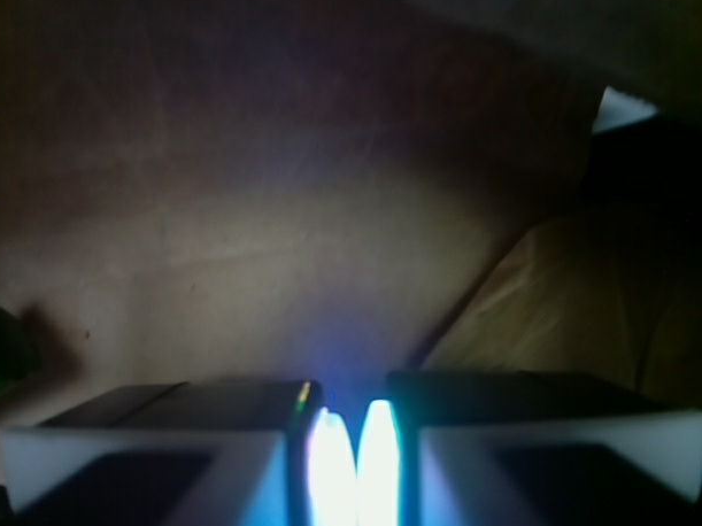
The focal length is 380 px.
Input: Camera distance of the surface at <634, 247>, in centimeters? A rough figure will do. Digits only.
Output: 8
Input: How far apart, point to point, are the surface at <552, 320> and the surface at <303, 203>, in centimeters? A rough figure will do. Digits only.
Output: 6
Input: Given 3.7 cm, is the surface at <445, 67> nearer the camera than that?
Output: nope
